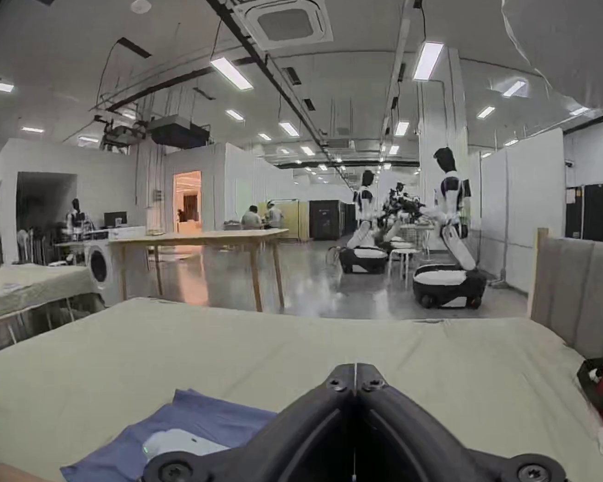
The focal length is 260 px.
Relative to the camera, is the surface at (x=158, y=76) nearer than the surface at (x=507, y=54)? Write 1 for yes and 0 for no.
0
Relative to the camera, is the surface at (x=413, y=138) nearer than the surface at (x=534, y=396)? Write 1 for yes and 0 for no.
0
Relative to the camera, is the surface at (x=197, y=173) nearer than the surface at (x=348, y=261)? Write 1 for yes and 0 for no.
0
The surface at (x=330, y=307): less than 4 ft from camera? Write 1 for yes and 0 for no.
0
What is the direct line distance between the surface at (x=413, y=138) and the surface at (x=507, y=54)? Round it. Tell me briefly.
The surface at (x=413, y=138) and the surface at (x=507, y=54) are 13 ft apart.
